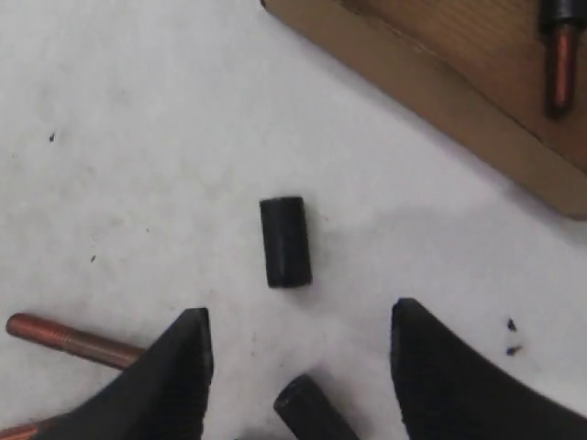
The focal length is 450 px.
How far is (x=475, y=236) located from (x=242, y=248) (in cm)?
9.5

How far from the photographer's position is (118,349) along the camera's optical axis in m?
0.181

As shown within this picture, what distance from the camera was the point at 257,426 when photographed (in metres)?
0.184

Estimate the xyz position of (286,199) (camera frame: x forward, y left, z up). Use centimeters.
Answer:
(17.5, 0.4, 0.1)

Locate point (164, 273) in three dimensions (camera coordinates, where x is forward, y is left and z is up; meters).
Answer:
(0.187, 0.055, -0.030)

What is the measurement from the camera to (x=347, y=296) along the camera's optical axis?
0.184 metres

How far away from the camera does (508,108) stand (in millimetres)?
185

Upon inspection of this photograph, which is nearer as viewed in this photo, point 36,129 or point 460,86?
point 460,86

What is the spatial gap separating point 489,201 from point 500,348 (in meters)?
0.059

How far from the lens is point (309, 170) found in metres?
0.186

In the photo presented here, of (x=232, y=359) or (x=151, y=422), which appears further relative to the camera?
(x=232, y=359)

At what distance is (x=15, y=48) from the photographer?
19.3 cm

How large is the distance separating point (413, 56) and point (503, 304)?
0.349 feet

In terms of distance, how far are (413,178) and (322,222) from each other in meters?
0.041

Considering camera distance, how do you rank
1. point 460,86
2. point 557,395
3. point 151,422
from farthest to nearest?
point 557,395 > point 460,86 > point 151,422

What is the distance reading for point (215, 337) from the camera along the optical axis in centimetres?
18.6

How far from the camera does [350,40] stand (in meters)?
0.161

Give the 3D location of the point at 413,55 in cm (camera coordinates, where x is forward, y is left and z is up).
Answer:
(14.0, -3.6, 4.5)

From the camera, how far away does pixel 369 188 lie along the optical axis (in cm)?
18.5

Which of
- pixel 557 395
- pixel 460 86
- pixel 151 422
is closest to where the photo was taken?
pixel 151 422

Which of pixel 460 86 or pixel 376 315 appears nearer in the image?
pixel 460 86

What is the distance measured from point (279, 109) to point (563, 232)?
125 millimetres

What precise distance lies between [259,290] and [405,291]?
60mm
